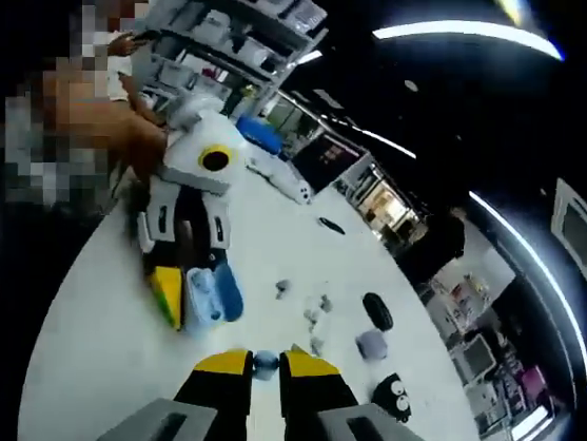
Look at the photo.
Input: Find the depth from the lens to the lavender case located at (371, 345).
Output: 0.277m
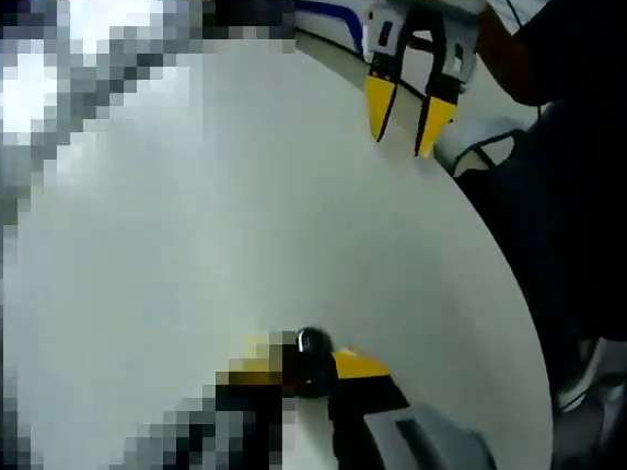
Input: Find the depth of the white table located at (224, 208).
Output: 0.167m
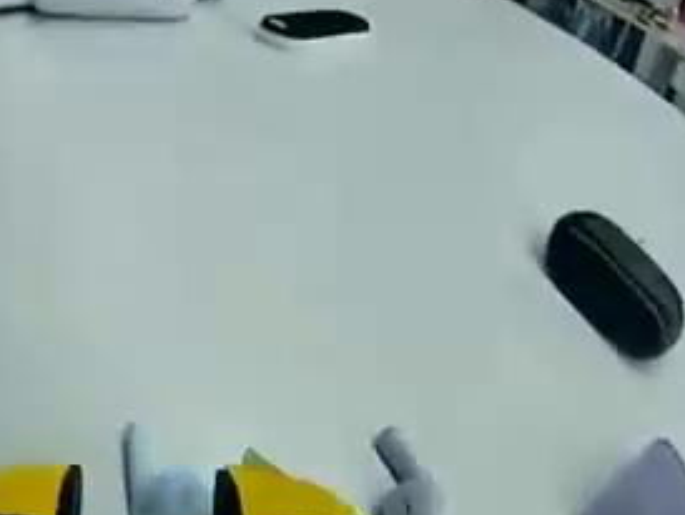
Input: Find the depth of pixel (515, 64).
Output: 0.543m
